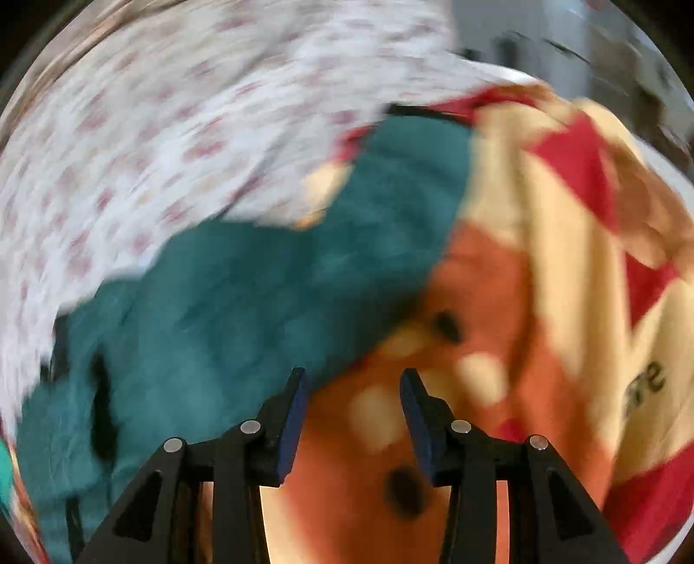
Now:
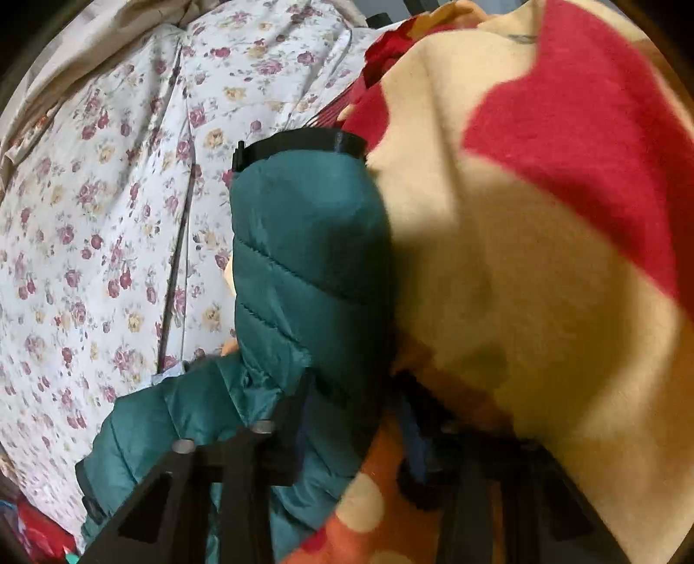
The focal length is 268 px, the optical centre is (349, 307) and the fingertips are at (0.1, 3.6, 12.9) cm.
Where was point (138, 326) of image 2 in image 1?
[209, 189]
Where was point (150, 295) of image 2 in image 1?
[236, 169]
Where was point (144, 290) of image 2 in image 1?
[230, 164]
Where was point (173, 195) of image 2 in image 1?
[287, 106]
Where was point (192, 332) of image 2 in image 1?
[257, 211]
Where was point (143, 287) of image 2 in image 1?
[230, 161]
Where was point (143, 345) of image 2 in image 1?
[204, 205]
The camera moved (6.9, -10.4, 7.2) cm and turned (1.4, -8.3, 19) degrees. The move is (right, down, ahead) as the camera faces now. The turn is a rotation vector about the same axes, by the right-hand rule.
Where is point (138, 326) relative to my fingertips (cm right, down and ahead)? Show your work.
In image 1: (209, 189)
Lens distortion: too large to triangulate
Estimated depth: about 23.8 cm
Right of the camera: about -24.4 cm
Down from the camera: about 2.2 cm
From the fingertips = (right, down, depth) - fingertips = (-24.4, 2.2, 23.8) - (0.1, 3.6, 12.9) = (-24.5, -1.4, 10.9) cm
Between the fingers? no
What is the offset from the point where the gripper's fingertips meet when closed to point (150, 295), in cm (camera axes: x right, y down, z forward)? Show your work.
In image 1: (236, 169)
Lens distortion: too large to triangulate
Estimated depth: about 23.7 cm
Right of the camera: about -22.0 cm
Down from the camera: about -1.4 cm
From the fingertips = (right, down, depth) - fingertips = (-22.0, -1.4, 23.7) - (0.1, 3.6, 12.9) = (-22.1, -5.0, 10.8) cm
Between the fingers? no
